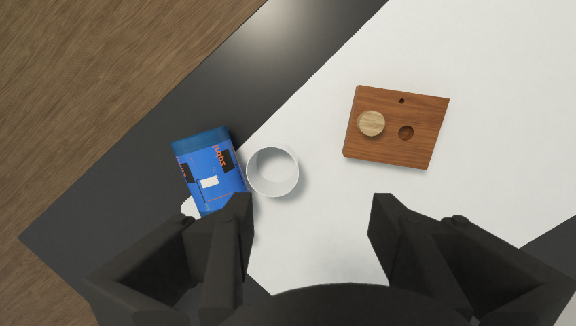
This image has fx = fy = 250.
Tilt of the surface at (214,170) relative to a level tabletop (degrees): 30°
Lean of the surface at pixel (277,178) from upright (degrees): 89°
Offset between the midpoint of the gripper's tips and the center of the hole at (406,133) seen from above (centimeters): 10.7 cm
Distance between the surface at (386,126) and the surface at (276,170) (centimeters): 14.1 cm
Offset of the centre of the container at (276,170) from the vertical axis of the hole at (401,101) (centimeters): 16.0 cm
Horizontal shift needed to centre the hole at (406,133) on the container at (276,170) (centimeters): 15.5 cm
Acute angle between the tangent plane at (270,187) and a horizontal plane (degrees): 86°
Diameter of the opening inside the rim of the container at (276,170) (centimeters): 5.9 cm
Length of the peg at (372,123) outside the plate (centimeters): 1.5 cm
